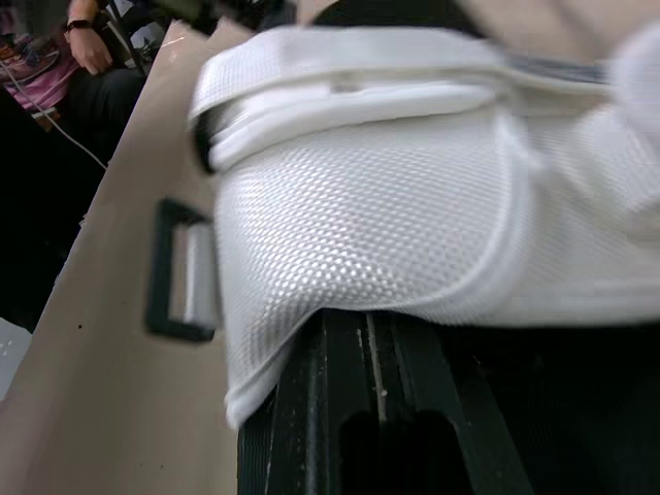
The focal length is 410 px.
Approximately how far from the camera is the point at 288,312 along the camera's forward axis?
0.204 feet

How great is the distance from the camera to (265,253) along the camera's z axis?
2.55 inches

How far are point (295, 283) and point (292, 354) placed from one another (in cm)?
1.5

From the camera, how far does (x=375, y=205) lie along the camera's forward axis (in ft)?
0.208

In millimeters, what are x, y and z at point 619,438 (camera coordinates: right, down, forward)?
(60, 40, 84)

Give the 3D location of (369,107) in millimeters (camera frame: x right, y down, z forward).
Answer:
(7, -27, 77)

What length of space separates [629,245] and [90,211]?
0.746ft

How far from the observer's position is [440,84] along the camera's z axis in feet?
0.260

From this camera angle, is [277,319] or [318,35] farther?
[318,35]

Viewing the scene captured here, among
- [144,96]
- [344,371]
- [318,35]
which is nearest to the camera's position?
[344,371]

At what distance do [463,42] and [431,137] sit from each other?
0.033 metres

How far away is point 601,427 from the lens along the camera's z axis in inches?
3.38

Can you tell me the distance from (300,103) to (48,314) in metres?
0.152

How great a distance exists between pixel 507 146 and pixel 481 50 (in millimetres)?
31

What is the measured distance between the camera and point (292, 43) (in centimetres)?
9.4

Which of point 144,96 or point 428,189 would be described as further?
point 144,96

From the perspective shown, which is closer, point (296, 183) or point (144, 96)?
point (296, 183)

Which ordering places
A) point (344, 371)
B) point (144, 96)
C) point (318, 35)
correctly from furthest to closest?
point (144, 96)
point (318, 35)
point (344, 371)

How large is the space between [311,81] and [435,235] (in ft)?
0.138

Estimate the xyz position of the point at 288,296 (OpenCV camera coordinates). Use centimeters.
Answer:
(-0.7, 0.7, 6.1)

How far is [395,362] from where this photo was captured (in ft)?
0.197

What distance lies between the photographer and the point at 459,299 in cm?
6.3

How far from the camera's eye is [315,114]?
75 mm
